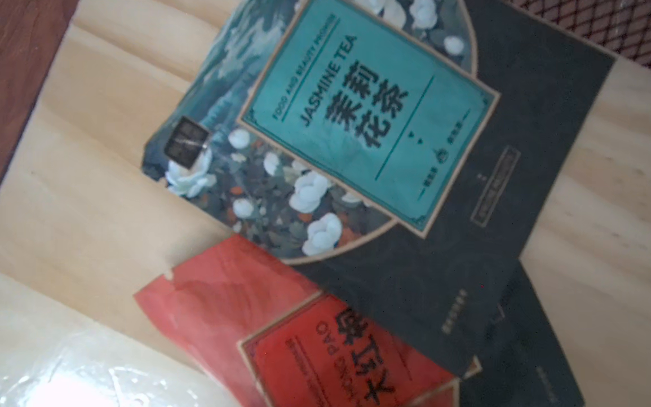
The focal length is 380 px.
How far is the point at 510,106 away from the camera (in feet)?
0.32

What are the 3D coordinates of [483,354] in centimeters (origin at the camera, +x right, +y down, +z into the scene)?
(3.9, 3.5, 9.0)

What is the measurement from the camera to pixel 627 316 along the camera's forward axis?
9.3 cm

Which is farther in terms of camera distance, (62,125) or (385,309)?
(62,125)

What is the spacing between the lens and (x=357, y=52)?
0.316 ft

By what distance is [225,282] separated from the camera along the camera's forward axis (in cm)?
9.0

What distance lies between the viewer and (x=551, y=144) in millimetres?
95

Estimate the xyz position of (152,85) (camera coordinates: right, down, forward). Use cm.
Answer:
(-4.6, -2.9, 10.7)

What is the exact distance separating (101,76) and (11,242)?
48 millimetres

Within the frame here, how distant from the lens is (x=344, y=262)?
89 millimetres

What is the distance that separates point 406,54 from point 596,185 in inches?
2.32

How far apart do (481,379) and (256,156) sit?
0.07m

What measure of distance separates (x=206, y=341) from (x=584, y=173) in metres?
0.10

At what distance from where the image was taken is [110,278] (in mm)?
101

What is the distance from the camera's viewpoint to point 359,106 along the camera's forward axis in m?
0.09

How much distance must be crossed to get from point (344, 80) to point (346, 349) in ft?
0.20

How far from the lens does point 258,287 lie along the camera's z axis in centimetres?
8.9

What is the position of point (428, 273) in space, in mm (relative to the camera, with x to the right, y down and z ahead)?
(25, 16, 89)

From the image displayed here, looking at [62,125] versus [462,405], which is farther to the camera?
[62,125]

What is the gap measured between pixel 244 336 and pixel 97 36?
8.6 centimetres
